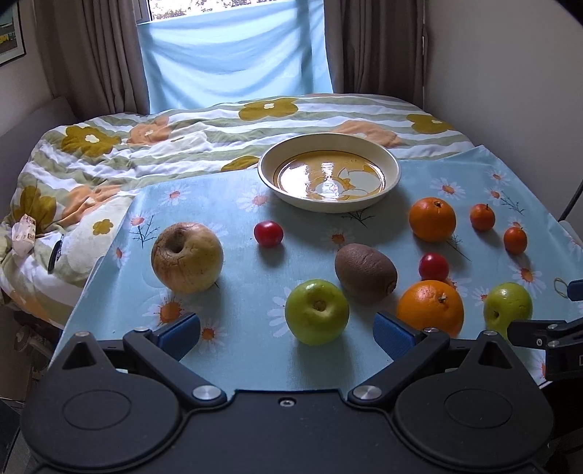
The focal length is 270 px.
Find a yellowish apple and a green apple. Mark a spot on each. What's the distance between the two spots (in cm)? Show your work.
Yellowish apple: pixel (187, 257), depth ≈ 22.8 cm
Green apple: pixel (316, 311), depth ≈ 19.6 cm
Offset across the image ≈ 11.6 cm
Depth offset = 22.8 - 19.6 = 3.2 cm
Straight-line distance = √(offset across the image² + depth offset²) = √(11.6² + 3.2²) = 12.0 cm
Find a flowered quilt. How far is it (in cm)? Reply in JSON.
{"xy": [109, 145], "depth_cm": 96.4}
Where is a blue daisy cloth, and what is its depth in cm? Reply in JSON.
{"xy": [226, 204], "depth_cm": 36.7}
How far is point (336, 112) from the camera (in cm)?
101.4
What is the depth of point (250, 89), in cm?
140.3
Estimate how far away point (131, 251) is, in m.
0.320
